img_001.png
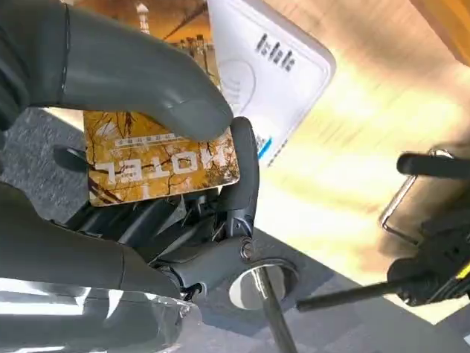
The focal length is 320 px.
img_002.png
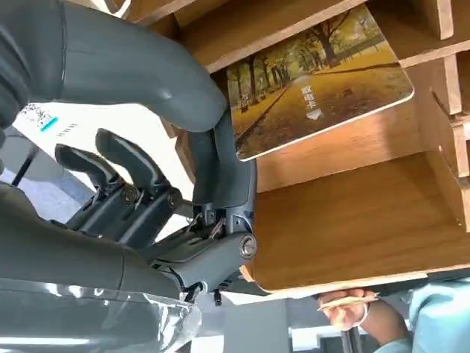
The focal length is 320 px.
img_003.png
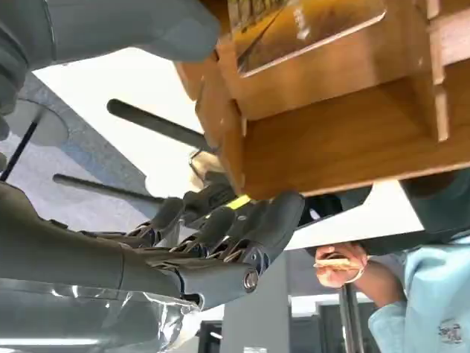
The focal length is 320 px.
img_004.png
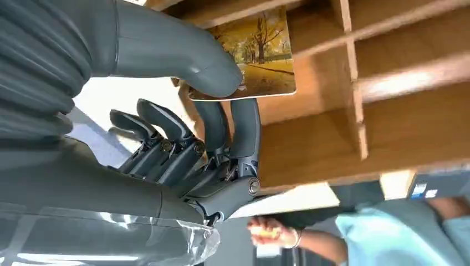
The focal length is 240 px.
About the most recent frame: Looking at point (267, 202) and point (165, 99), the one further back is point (267, 202).
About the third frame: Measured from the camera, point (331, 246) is 22.3 inches away.
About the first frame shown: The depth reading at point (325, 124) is 9.0 inches.
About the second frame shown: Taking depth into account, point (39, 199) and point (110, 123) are 66.2 inches apart.
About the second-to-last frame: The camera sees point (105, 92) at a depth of 11.6 inches.
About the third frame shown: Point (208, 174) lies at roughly 13.6 inches from the camera.
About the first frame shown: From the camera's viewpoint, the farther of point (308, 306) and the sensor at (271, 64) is point (308, 306).
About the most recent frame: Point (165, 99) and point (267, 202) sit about 12.8 inches from each other.
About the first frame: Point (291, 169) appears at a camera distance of 9.6 inches.
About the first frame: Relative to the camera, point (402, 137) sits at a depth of 10.0 inches.
